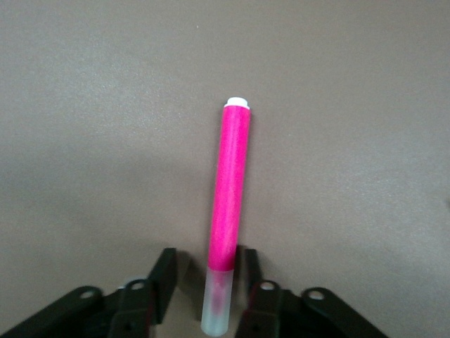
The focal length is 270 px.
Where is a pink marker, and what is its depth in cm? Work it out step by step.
Pixel: (236, 110)
Edge pixels: (212, 215), (239, 218)
Size in pixels = sqrt((239 - 212)^2 + (218 - 215)^2) = 27 px
True size ≈ 1.6 cm
Distance = focal length * true size / size in pixels = 270 * 1.6 / 27 = 16.0 cm
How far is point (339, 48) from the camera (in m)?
0.164
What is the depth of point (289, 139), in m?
0.163
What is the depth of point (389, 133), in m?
0.158
